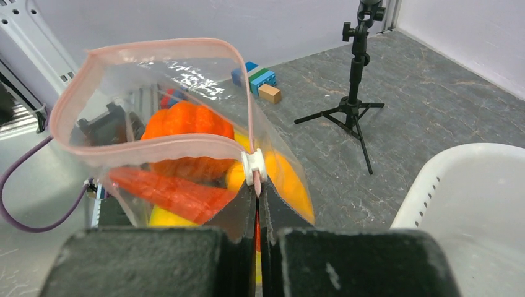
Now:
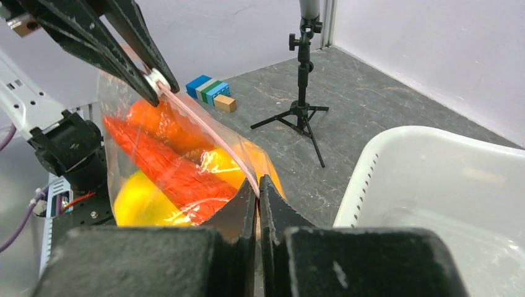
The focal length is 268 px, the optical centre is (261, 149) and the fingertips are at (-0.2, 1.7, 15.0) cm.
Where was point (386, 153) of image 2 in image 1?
[451, 174]
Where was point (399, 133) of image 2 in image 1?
[472, 152]
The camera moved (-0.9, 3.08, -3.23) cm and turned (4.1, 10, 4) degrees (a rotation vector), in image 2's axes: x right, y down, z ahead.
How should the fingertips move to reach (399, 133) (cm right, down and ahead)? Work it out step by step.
Same point in image 1: (472, 152)
Lens distortion: small
With the camera's turn undone = (472, 152) rotated by (-4.1, -10, -4) degrees = (405, 158)
Shift in y = 158 − 133 = 25 px
Pixels from centre = 158 − 149 = 9 px
Depth = (focal length × move down − pixels from centre × move ahead) / shift = (268 × 3.08 − 9 × (-3.23)) / 25 = (825.44 − (-29.07)) / 25 = 854.51 / 25 = 34.2 cm
Right of the camera ≈ 17.8 cm
Down from the camera ≈ -2.0 cm
From the fingertips = (right, down, depth) − fingertips = (17.8, -2.0, 34.2) − (-0.2, 1.7, 15.0) = (18.0, -3.7, 19.2) cm
Would the fingertips close on that exact spot? no
